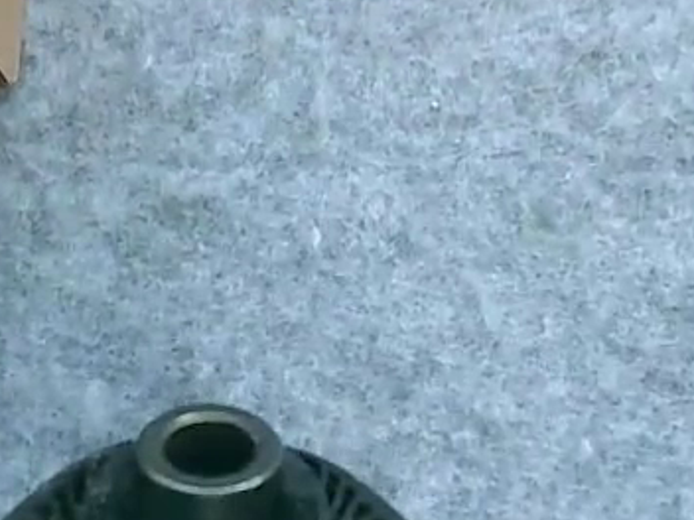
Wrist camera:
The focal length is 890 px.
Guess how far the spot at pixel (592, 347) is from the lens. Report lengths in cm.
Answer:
approximately 16.4cm
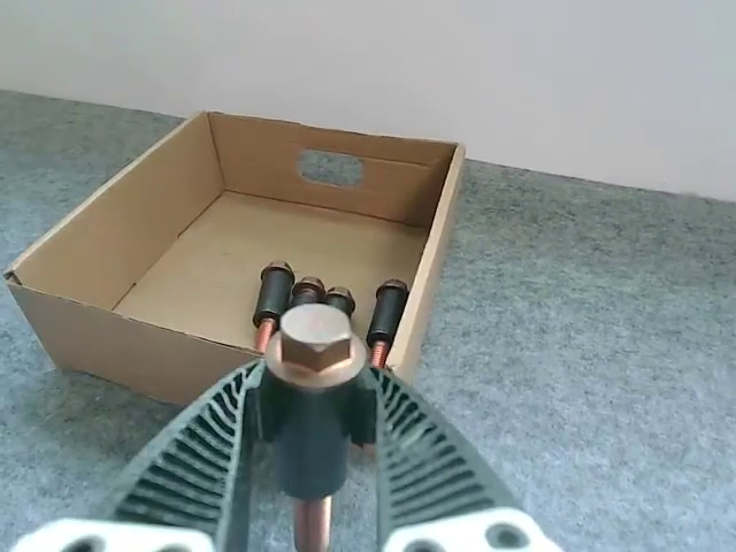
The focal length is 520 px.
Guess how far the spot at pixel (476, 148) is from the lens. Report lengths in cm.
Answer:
approximately 43.1cm
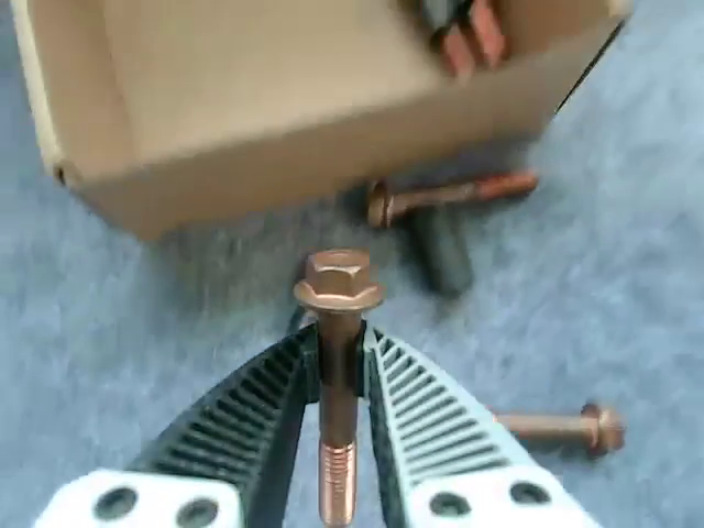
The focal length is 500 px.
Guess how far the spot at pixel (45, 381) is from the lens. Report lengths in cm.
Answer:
approximately 18.6cm
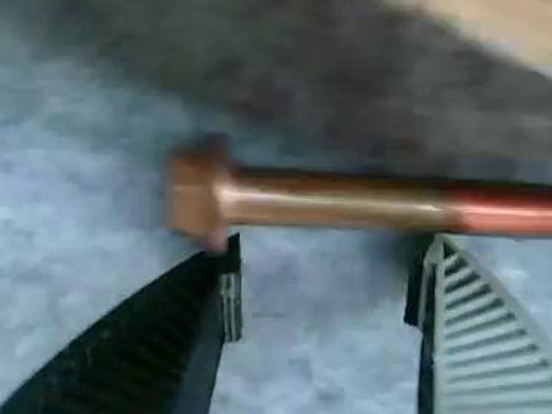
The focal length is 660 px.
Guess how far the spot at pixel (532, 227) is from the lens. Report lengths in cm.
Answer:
approximately 10.8cm
